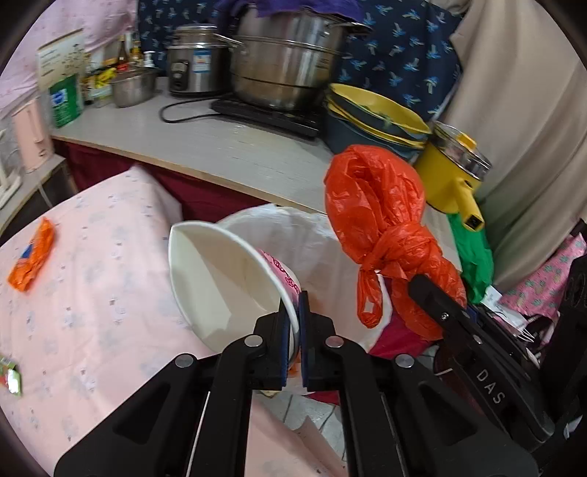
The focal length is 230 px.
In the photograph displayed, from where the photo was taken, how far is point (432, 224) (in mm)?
395

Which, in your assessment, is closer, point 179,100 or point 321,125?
point 321,125

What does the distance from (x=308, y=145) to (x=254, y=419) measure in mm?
496

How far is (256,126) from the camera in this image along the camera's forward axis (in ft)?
1.597

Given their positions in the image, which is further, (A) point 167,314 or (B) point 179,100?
(B) point 179,100

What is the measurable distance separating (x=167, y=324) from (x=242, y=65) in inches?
20.31

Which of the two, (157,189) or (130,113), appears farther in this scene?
(130,113)

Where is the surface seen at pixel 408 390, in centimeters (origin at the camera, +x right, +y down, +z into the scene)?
(3.4, 4.6, 5.0)

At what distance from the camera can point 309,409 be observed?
2.429 ft

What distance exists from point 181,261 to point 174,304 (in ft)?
0.434

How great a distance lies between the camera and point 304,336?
0.269ft

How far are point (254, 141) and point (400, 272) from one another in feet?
1.333

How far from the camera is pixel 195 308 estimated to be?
5.27 inches

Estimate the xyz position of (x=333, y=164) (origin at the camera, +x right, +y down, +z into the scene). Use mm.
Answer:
(28, -52, 152)

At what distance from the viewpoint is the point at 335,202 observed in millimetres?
157

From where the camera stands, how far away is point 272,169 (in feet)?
1.261

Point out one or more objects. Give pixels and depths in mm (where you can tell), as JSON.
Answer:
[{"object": "knotted orange plastic bag", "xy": [378, 216], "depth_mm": 152}, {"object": "pink bedsheet", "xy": [95, 293]}, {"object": "orange wrapper", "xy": [33, 257]}, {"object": "white paper bowl", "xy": [228, 279]}, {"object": "white-lined trash bin", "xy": [323, 249], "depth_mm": 351}]

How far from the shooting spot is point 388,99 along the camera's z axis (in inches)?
18.29
